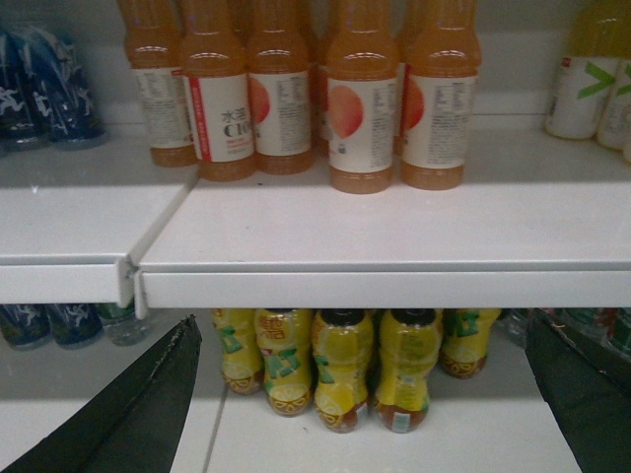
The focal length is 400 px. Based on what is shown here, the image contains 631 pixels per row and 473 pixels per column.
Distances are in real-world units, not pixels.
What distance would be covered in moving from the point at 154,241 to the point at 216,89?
0.523 ft

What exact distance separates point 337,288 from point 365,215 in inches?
3.41

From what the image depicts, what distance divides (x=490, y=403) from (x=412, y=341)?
0.690 ft

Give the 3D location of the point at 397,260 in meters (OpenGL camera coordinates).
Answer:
(0.054, -0.010, -0.292)

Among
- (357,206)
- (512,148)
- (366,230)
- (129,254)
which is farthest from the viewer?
(512,148)

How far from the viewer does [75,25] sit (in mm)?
495

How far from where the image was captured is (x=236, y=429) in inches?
19.49

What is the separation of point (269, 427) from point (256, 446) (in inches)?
1.14

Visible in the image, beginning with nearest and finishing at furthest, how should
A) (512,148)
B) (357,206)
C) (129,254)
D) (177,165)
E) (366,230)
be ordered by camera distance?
(129,254) < (366,230) < (357,206) < (177,165) < (512,148)

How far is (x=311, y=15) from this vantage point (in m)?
0.424

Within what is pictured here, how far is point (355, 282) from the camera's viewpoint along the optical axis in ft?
0.965

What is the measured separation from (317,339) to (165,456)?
34.0 centimetres

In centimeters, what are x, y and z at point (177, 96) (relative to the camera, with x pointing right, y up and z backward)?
(-15.4, 16.0, -41.8)

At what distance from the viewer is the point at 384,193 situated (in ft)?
1.280

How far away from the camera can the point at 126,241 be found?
0.306 metres

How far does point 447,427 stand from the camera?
49.5cm

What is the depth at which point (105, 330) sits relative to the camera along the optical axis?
63.6 centimetres

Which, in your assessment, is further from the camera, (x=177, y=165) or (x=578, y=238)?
(x=177, y=165)

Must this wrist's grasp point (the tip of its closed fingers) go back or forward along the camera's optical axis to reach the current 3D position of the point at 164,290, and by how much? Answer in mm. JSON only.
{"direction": "forward", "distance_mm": 198}

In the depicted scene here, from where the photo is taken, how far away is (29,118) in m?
0.515

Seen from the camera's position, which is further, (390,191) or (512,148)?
(512,148)

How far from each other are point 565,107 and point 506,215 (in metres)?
0.265

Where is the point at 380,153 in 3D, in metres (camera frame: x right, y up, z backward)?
(0.053, 0.088, -0.371)

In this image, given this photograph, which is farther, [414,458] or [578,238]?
[414,458]

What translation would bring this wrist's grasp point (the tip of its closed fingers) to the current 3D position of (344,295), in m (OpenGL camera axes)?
(0.007, -0.014, -0.198)

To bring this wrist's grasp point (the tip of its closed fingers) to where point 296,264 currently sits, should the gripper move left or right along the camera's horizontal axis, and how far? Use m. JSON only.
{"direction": "left", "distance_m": 0.029}

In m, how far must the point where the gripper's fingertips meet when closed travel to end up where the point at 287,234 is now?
0.234
